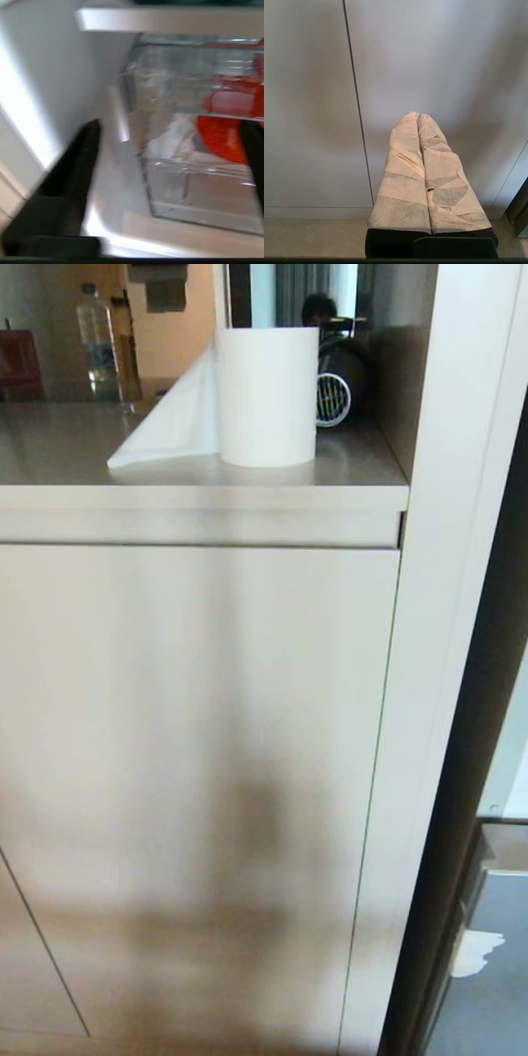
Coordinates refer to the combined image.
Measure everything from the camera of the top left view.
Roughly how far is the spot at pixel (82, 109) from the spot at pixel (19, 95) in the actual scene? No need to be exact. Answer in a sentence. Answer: A string stretched from the spot at pixel (82, 109) to the spot at pixel (19, 95) would measure 3 centimetres.
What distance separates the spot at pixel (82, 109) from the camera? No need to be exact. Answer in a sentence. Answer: The spot at pixel (82, 109) lies at roughly 12 centimetres from the camera.
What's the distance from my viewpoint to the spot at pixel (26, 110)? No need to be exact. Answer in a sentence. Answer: The spot at pixel (26, 110) appears at a camera distance of 10 centimetres.
